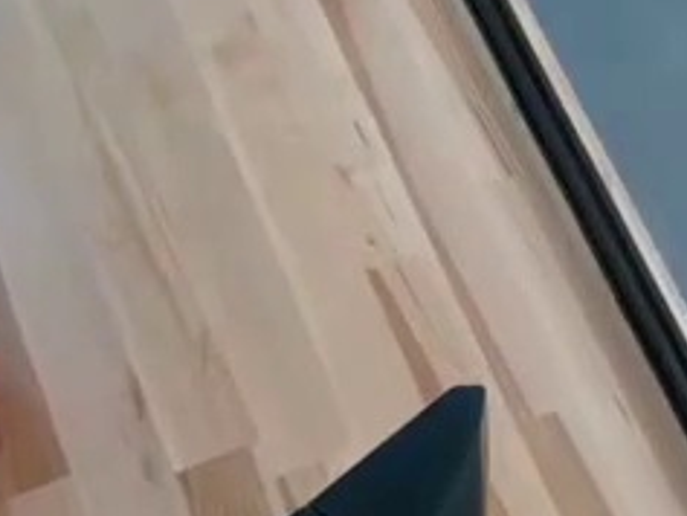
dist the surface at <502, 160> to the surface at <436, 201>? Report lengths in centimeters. 5.6 cm
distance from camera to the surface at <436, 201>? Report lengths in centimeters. 58.7 cm
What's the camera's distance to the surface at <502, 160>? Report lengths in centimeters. 60.5 cm
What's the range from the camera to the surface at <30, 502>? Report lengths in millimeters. 490 mm
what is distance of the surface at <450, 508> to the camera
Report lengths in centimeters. 7.8 cm
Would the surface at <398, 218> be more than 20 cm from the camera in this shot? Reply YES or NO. YES
